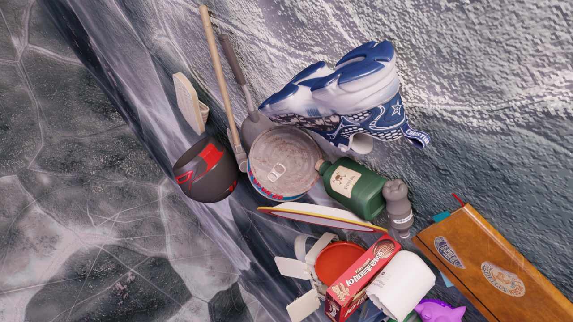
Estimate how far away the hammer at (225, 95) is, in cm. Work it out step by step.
Edge pixels: (199, 5), (244, 172)
Real span across the line of sight ≈ 34.8 cm
Span in pixels = √((244 - 199)² + (172 - 5)²) = 173 px
Focal length ≈ 410 px
Distance = focal length × real span / span in pixels = 410 × 34.8 / 173 = 82.5 cm
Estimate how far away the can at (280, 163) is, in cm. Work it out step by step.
Edge pixels: (284, 125), (284, 202)
Real span across the line of sight ≈ 13.6 cm
Span in pixels = 202 - 125 = 77 px
Distance = focal length × real span / span in pixels = 410 × 13.6 / 77 = 72.4 cm
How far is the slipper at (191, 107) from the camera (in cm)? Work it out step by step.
Edge pixels: (172, 74), (206, 121)
Real span across the line of sight ≈ 15.4 cm
Span in pixels = √((206 - 172)² + (121 - 74)²) = 58 px
Distance = focal length × real span / span in pixels = 410 × 15.4 / 58 = 108.9 cm
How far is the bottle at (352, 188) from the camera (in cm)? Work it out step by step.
Edge pixels: (320, 166), (386, 205)
Real span across the line of sight ≈ 12.4 cm
Span in pixels = √((386 - 320)² + (205 - 166)²) = 77 px
Distance = focal length × real span / span in pixels = 410 × 12.4 / 77 = 66.0 cm
